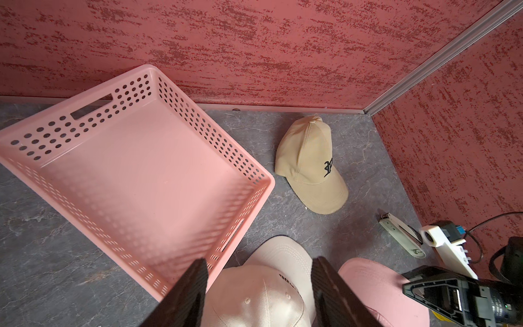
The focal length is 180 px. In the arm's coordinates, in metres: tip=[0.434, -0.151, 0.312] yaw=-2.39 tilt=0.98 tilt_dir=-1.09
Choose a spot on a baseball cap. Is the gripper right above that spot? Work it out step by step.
Baseball cap: pixel (304, 152)
Spot straight below the gripper: (199, 262)
Error right in the picture ≈ 0.201 m
Error up in the picture ≈ 0.216 m
Picture right, in the arm's axes = (cos(yaw), sin(yaw)) = (cos(-2.39), sin(-2.39)) = (-0.731, -0.683)
Picture up, in the arm's axes = (-sin(yaw), cos(yaw)) = (0.683, -0.731)
Move = error right × picture right + error up × picture up = 0.201 × (-0.731, -0.683) + 0.216 × (0.683, -0.731) = (0.001, -0.295) m
New position = tip + move = (0.434, -0.151) + (0.001, -0.295) = (0.435, -0.446) m
Length of the move = √(0.001² + (-0.295)²) = 0.295 m
Lined up (within 0.02 m)? 0.295 ≥ 0.02, so no
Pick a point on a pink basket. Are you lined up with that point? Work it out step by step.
Pink basket: pixel (140, 169)
Spot straight below the gripper: (199, 262)
Error right in the picture ≈ -0.132 m
Error up in the picture ≈ 0.151 m
Picture right, in the arm's axes = (cos(yaw), sin(yaw)) = (cos(-2.39), sin(-2.39)) = (-0.731, -0.683)
Picture up, in the arm's axes = (-sin(yaw), cos(yaw)) = (0.683, -0.731)
Move = error right × picture right + error up × picture up = -0.132 × (-0.731, -0.683) + 0.151 × (0.683, -0.731) = (0.200, -0.020) m
New position = tip + move = (0.434, -0.151) + (0.200, -0.020) = (0.634, -0.171) m
Length of the move = √(0.200² + (-0.020)²) = 0.201 m
Lined up (within 0.02 m)? 0.201 ≥ 0.02, so no
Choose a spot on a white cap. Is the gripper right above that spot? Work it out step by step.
White cap: pixel (260, 293)
Spot straight below the gripper: (199, 262)
Error right in the picture ≈ 0.085 m
Error up in the picture ≈ -0.040 m
Picture right, in the arm's axes = (cos(yaw), sin(yaw)) = (cos(-2.39), sin(-2.39)) = (-0.731, -0.683)
Picture up, in the arm's axes = (-sin(yaw), cos(yaw)) = (0.683, -0.731)
Move = error right × picture right + error up × picture up = 0.085 × (-0.731, -0.683) + (-0.040) × (0.683, -0.731) = (-0.089, -0.029) m
New position = tip + move = (0.434, -0.151) + (-0.089, -0.029) = (0.345, -0.180) m
Length of the move = √((-0.089)² + (-0.029)²) = 0.094 m
Lined up (within 0.02 m)? 0.094 ≥ 0.02, so no
